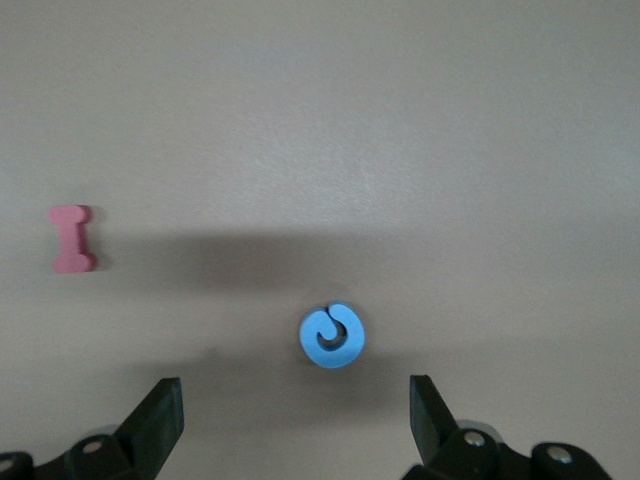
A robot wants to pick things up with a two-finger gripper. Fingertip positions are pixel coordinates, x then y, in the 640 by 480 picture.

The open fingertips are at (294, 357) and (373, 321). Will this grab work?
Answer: Yes

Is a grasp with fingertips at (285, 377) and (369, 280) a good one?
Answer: Yes

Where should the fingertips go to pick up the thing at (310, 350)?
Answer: [[281, 350], [380, 317]]

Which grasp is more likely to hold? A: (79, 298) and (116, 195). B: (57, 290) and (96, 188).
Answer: B

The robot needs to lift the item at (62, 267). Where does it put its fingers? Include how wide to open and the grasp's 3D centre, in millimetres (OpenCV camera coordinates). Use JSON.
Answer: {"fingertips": [[59, 168], [89, 308]], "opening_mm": 68, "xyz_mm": [-119, -1, 184]}

